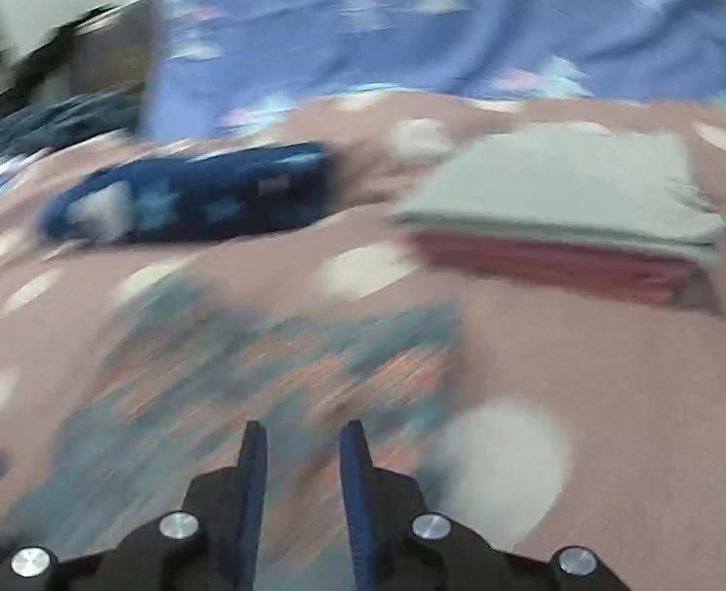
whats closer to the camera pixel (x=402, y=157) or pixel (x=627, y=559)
pixel (x=627, y=559)

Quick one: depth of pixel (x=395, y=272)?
31.7 centimetres

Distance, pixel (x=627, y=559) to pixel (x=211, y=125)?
103.5 centimetres

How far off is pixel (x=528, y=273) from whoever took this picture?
29.6 centimetres

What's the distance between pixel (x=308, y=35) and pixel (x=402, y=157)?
56.3 centimetres

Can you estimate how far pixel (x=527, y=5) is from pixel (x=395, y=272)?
76.9 centimetres

